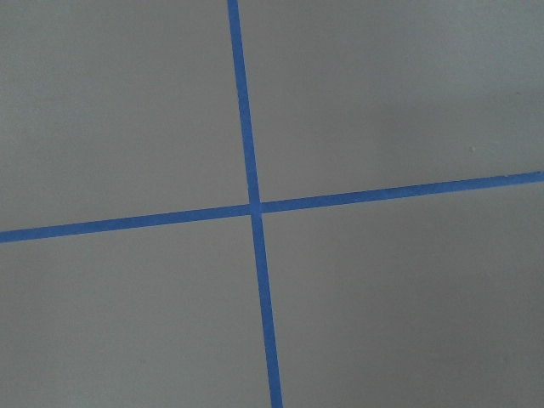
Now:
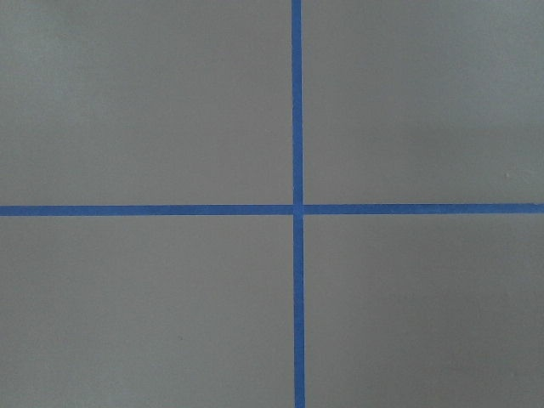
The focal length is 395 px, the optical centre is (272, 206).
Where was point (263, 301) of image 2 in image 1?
[228, 311]
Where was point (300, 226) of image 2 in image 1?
[259, 226]
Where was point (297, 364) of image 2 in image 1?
[271, 375]
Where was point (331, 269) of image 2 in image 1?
[298, 269]
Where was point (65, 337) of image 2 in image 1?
[16, 375]
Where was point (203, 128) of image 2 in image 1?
[145, 133]
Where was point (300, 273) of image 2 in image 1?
[264, 276]
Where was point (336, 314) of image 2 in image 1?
[307, 316]
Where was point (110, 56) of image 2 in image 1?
[38, 66]
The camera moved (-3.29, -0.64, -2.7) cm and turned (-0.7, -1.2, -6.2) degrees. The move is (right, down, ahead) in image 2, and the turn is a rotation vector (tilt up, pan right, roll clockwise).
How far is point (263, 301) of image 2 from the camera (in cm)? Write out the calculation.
Same point in image 1: (228, 311)
Lens distortion: small
Corrected for the turn = (228, 311) rotated by (0.7, 1.2, 6.2) degrees = (226, 301)
Shift in x = 226 - 263 = -37 px
Pixels from centre = 226 - 272 = -46 px
Depth = (focal length * move right - pixels from centre * move ahead) / shift = (395 * (-3.29) - (-46) * (-2.7)) / (-37) = (-1299.55 - 124.2) / (-37) = -1423.75 / (-37) = 38.5 cm
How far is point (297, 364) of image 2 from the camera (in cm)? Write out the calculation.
Same point in image 1: (271, 375)
Lens distortion: small
Corrected for the turn = (271, 375) rotated by (0.7, 1.2, 6.2) degrees = (261, 369)
Shift in x = 261 - 297 = -36 px
Pixels from centre = 261 - 272 = -11 px
Depth = (focal length * move right - pixels from centre * move ahead) / shift = (395 * (-3.29) - (-11) * (-2.7)) / (-36) = (-1299.55 - 29.7) / (-36) = -1329.25 / (-36) = 36.9 cm
